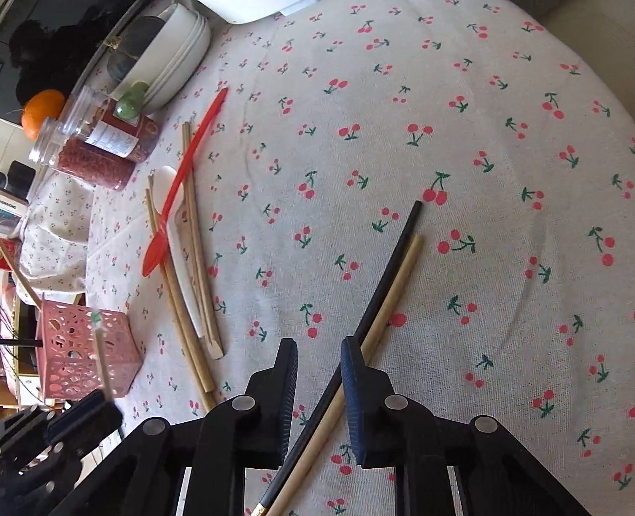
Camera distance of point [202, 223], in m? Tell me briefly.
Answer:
The camera sees point [202, 223] at a depth of 0.216 m.
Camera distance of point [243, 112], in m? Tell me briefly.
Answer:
The camera sees point [243, 112] at a depth of 0.217 m.
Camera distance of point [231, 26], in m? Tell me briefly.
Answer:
The camera sees point [231, 26] at a depth of 0.272 m.
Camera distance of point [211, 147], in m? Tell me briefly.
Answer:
The camera sees point [211, 147] at a depth of 0.230 m.
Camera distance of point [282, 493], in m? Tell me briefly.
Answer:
The camera sees point [282, 493] at a depth of 0.139 m.
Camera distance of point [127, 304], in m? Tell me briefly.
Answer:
The camera sees point [127, 304] at a depth of 0.265 m.
